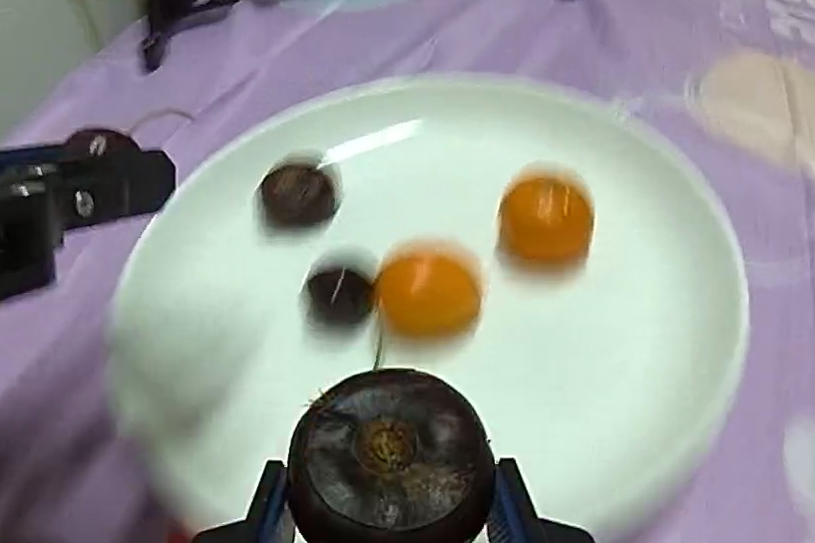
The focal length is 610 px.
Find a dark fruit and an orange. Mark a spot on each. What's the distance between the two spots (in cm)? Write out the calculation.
Dark fruit: pixel (295, 191), depth ≈ 27.8 cm
Orange: pixel (545, 213), depth ≈ 23.2 cm
Offset across the image ≈ 10.6 cm
Depth offset = 27.8 - 23.2 = 4.6 cm
Total distance = √(offset across the image² + depth offset²) = √(10.6² + 4.6²) = 11.6 cm
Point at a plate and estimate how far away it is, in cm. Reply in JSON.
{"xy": [606, 371], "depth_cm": 22.0}
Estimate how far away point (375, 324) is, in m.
0.249
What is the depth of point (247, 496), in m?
0.195
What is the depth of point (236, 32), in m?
0.469
